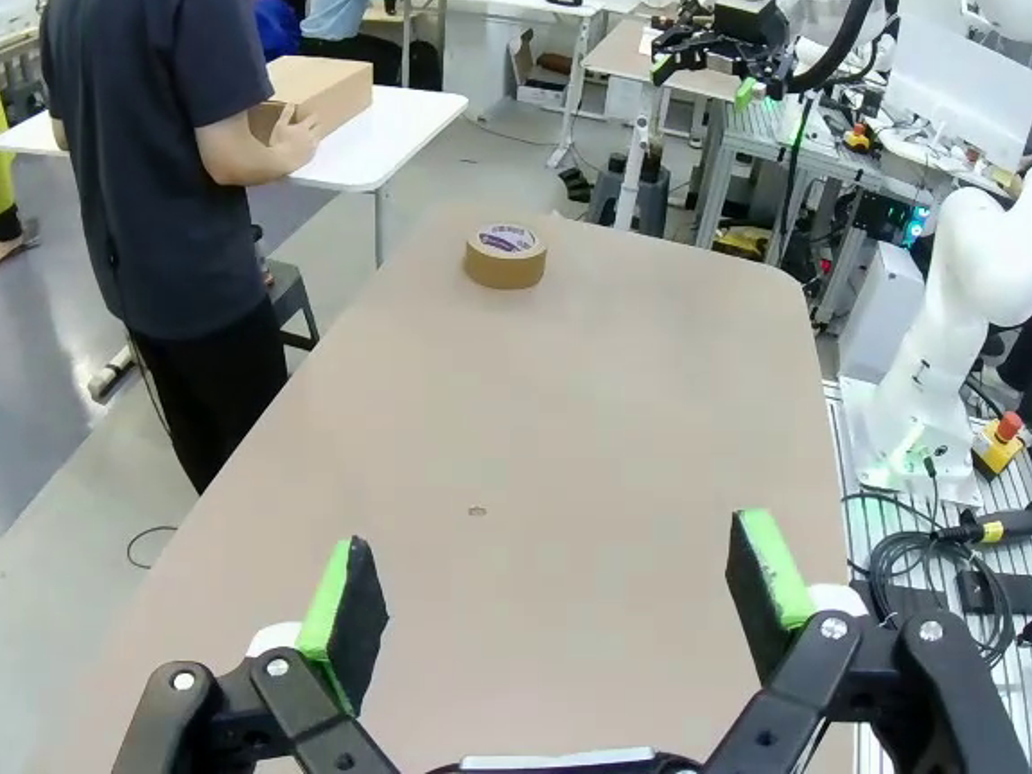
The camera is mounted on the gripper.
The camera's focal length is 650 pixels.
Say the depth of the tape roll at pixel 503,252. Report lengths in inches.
Around 32.7 inches.
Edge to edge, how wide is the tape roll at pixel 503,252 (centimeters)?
10.6 centimeters wide.
